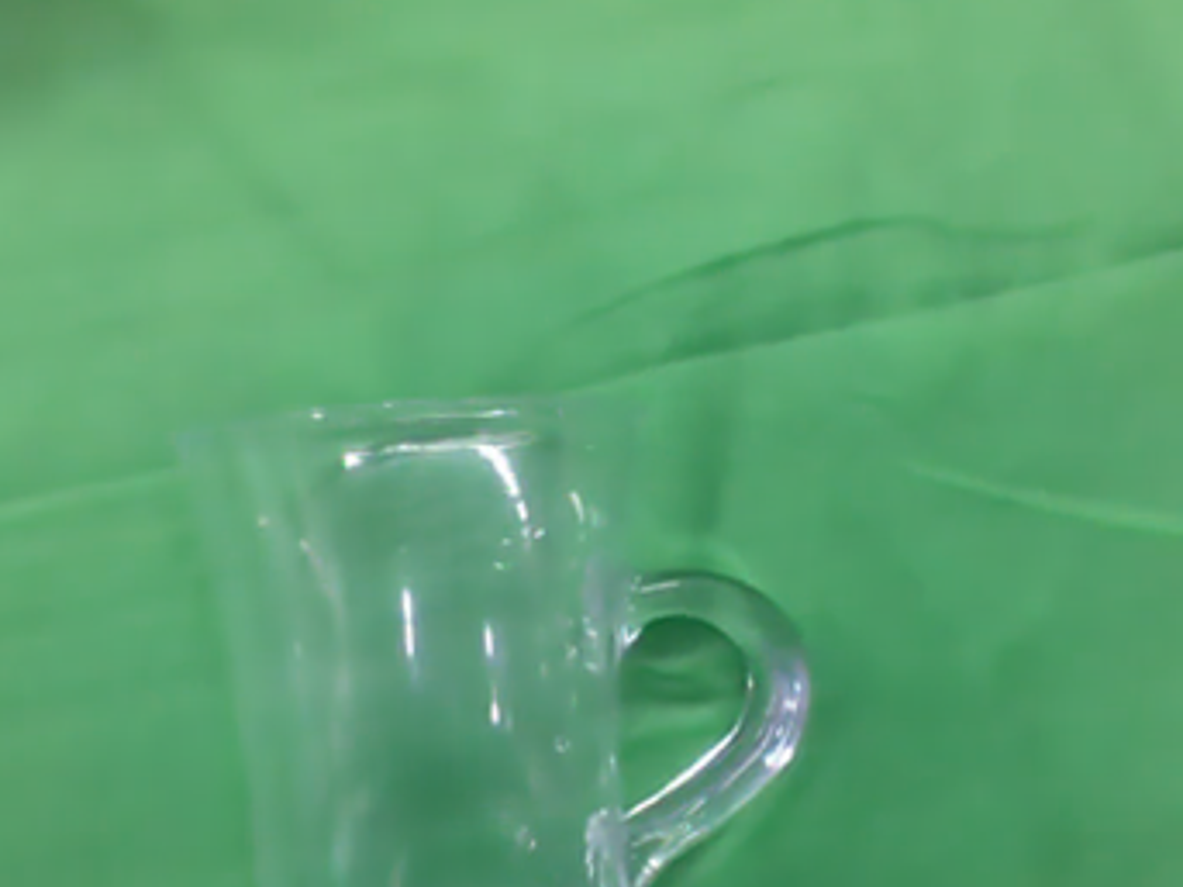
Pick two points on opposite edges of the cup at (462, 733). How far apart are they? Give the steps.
True span ≈ 12.5 cm
Edges: (250, 766), (809, 680)
Span in the image = √((809 − 250)² + (766 − 680)²) = 566 px
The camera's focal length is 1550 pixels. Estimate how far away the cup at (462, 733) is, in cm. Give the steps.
Distance = focal length × true span / span in the image = 1550 × 12.5 / 566 = 34.2 cm
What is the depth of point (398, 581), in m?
0.346
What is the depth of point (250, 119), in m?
0.351
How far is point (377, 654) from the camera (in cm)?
34.6
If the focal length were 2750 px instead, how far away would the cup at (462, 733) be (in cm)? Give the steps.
Distance = focal length × true span / span in the image = 2750 × 12.5 / 566 = 60.7 cm
